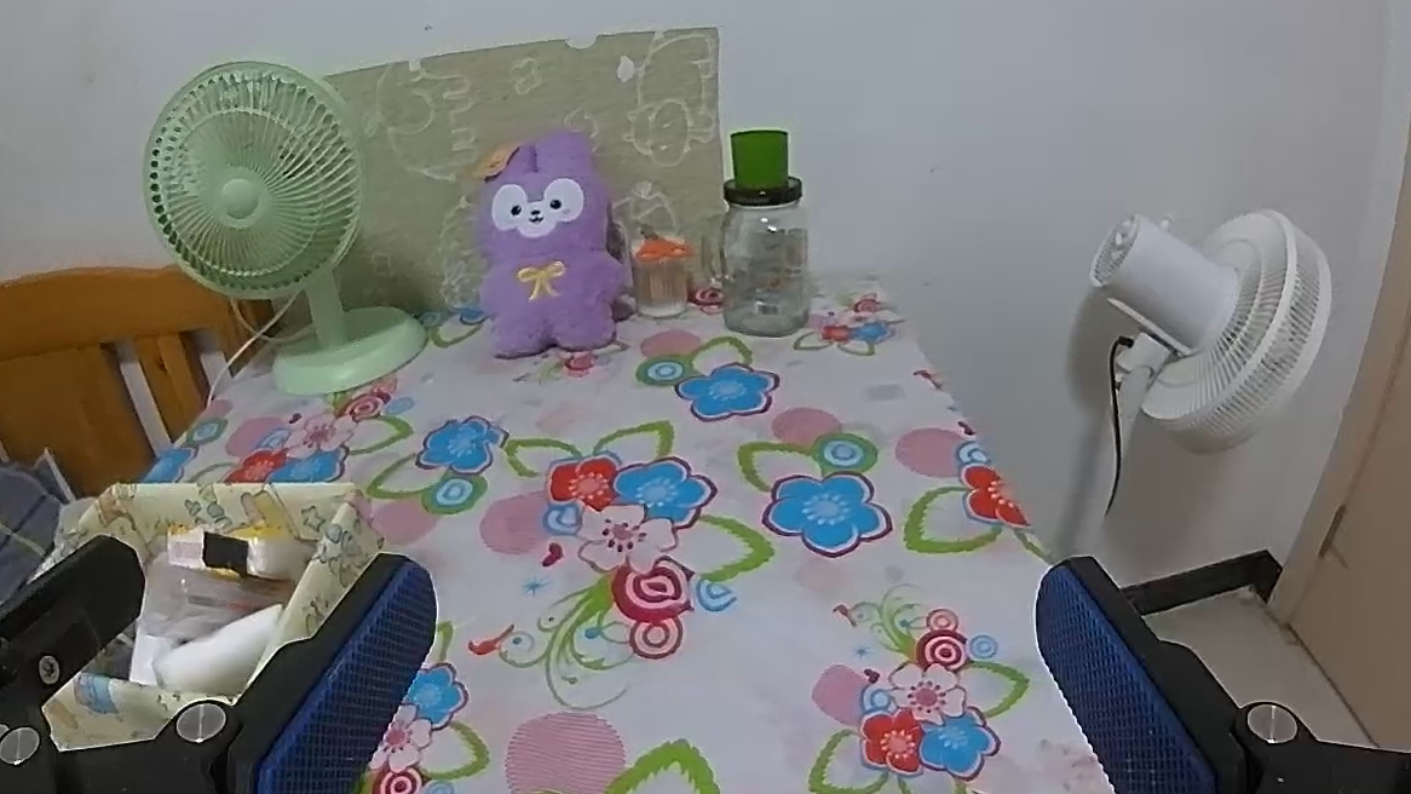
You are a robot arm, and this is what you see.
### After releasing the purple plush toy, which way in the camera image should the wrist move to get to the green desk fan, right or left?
Left.

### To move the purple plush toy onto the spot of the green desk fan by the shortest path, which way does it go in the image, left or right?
Left.

